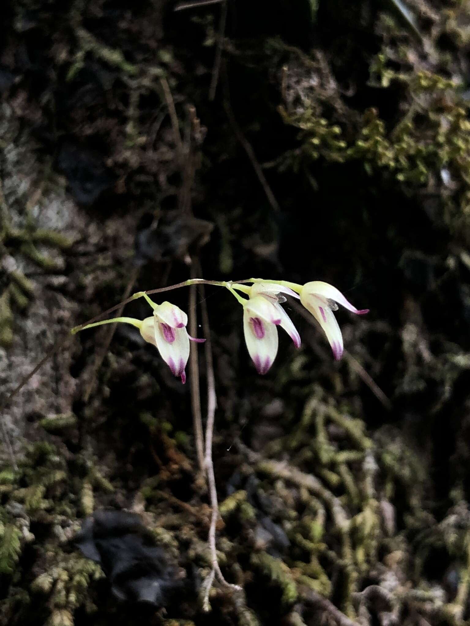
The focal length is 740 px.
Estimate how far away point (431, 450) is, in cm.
18.4
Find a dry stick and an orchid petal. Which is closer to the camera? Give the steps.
Dry stick: at (210, 453), depth ≈ 15.7 cm
Orchid petal: at (329, 295), depth ≈ 12.4 cm
Compare the depths: 12.4 < 15.7
Answer: orchid petal
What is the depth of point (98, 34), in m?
0.171
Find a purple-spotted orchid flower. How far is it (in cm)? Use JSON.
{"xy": [163, 334], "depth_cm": 12.4}
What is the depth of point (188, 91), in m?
0.180
